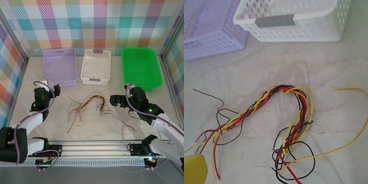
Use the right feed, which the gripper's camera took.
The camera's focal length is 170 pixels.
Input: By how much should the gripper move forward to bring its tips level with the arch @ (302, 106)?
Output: Moving straight along its axis, the tool tip reaches the level of the arch @ (302, 106) after 0.180 m.
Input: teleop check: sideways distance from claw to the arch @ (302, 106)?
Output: To line the gripper up with the arch @ (302, 106), it needs to move 0.019 m right.
